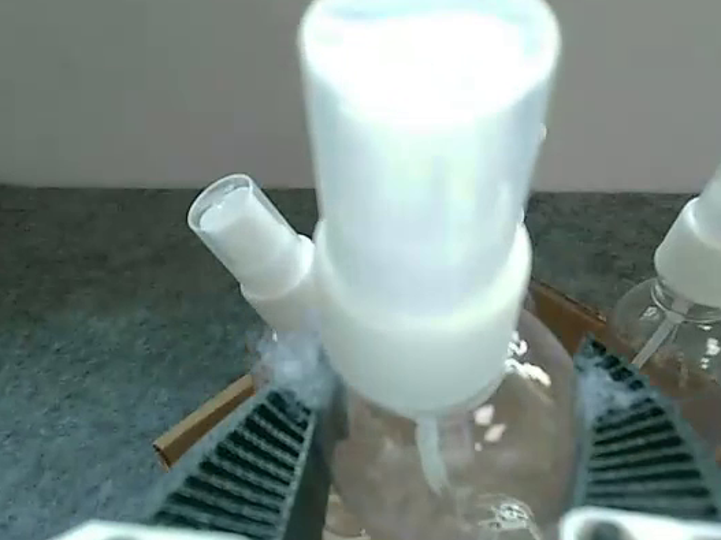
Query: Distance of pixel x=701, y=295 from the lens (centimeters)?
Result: about 14.9 cm
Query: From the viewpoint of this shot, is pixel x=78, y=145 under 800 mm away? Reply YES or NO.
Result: YES
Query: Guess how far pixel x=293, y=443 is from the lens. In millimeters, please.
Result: about 96 mm
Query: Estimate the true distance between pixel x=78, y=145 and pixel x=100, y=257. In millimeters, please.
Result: about 92 mm
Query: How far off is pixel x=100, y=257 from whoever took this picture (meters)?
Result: about 0.377 m
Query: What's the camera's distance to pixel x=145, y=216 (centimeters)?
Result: about 40.4 cm
